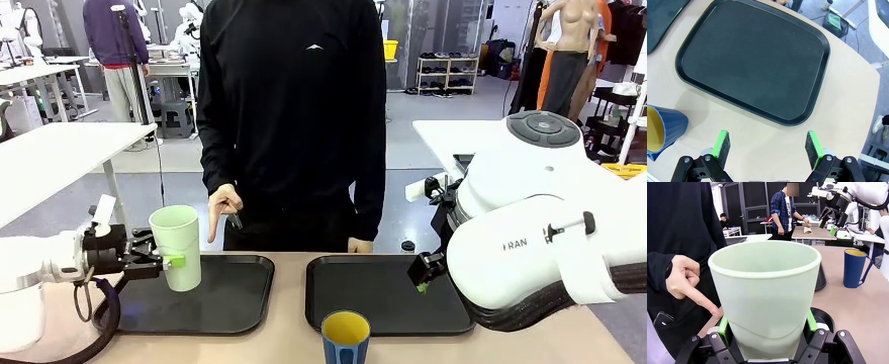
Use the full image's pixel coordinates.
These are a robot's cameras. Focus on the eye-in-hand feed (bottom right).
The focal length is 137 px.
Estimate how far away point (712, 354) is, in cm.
9.0
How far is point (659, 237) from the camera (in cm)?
24.8
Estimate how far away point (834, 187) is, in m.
0.417
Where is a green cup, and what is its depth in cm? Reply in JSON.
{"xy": [764, 288], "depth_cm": 6.8}
